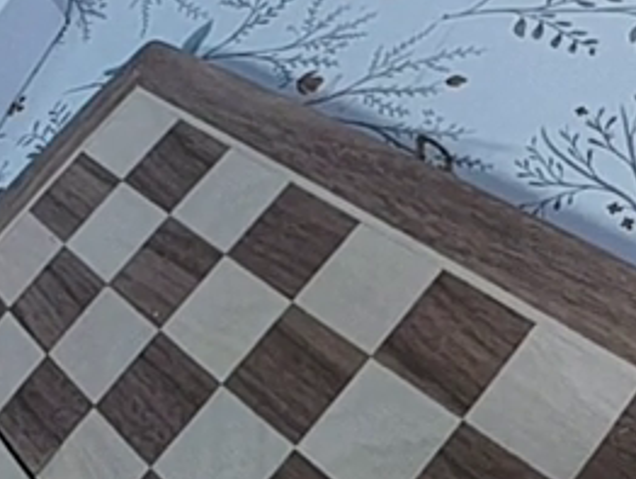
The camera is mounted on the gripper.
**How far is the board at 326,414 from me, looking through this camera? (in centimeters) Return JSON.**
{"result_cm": 20.3}

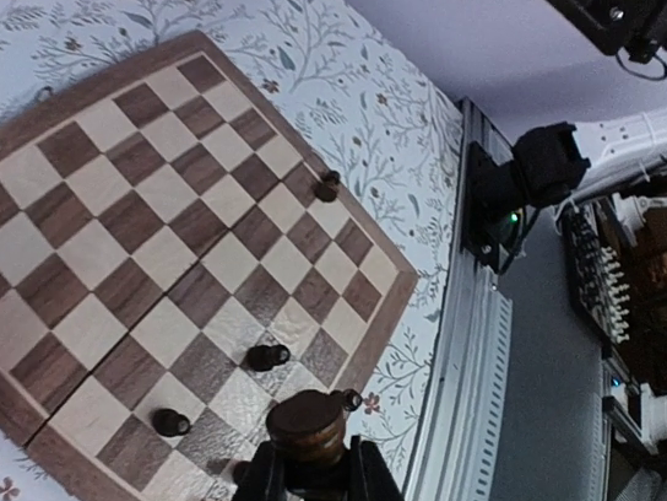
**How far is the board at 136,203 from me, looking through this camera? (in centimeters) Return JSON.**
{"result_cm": 22.4}

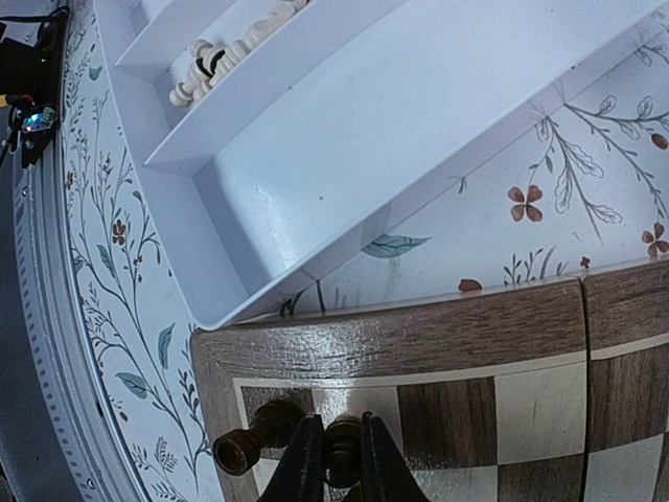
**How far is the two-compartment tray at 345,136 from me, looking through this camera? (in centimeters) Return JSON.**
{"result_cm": 13.7}

